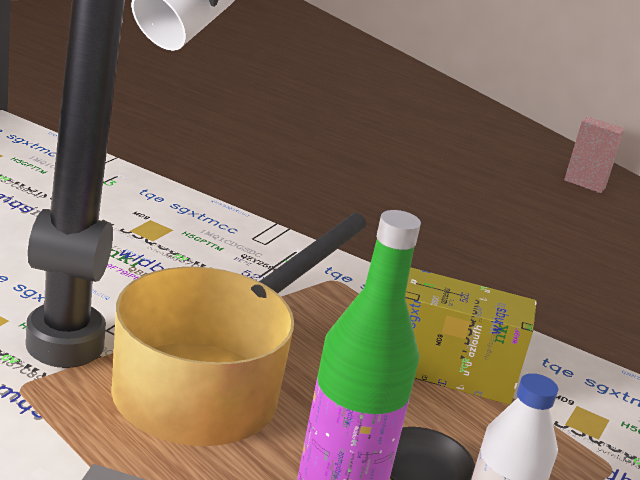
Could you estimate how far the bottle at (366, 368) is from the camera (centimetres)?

80.4

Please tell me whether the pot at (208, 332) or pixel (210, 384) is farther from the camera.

pot at (208, 332)

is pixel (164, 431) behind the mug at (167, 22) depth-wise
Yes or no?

No

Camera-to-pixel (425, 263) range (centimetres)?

266.8

